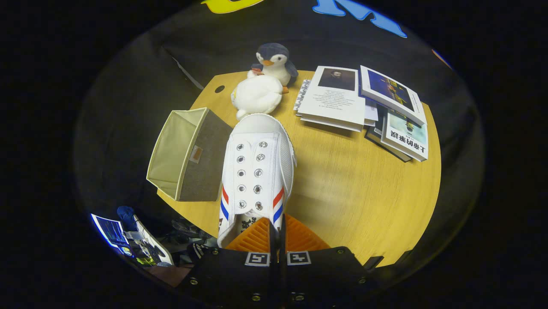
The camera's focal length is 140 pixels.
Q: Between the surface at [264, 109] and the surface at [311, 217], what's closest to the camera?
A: The surface at [311, 217]
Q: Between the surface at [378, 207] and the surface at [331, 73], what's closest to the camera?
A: The surface at [378, 207]
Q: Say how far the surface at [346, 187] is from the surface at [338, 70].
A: 43.5 cm
